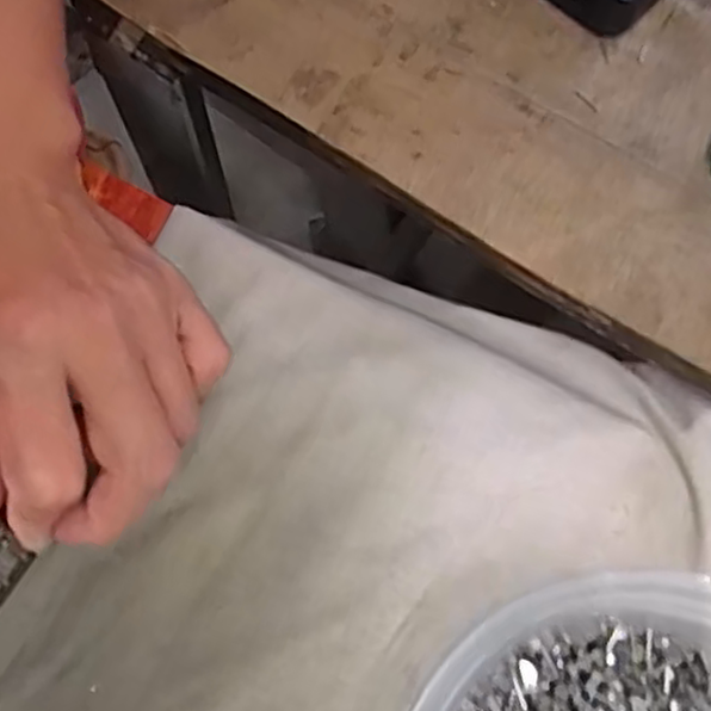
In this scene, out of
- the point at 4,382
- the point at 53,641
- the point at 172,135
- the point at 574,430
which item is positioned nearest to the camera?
the point at 4,382

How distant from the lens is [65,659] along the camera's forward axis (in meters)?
0.246

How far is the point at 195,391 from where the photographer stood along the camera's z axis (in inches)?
9.69

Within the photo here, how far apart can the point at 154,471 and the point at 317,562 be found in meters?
0.061

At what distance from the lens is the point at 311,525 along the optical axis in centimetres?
25.8

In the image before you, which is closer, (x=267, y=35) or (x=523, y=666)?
(x=523, y=666)

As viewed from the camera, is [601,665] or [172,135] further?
[172,135]

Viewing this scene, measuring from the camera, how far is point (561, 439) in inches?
10.63

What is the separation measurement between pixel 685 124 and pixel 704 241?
0.140 feet

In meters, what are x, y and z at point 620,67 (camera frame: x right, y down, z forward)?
(0.092, -0.100, 0.272)

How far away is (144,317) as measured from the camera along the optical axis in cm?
23.7

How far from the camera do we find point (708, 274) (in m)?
0.254

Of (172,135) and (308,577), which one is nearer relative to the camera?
(308,577)

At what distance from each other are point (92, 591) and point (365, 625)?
0.263 ft

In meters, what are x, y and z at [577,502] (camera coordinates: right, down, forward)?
(0.069, 0.044, 0.266)

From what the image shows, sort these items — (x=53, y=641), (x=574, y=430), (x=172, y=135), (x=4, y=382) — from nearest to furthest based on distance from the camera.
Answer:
(x=4, y=382), (x=53, y=641), (x=574, y=430), (x=172, y=135)

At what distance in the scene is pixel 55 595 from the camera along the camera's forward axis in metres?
0.249

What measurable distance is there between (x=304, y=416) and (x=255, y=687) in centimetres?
7.7

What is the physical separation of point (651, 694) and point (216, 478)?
133 millimetres

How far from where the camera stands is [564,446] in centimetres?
26.9

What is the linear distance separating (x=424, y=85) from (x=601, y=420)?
127 mm

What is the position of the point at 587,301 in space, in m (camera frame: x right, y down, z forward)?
(0.071, -0.018, 0.252)

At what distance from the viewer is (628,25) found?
10.64 inches
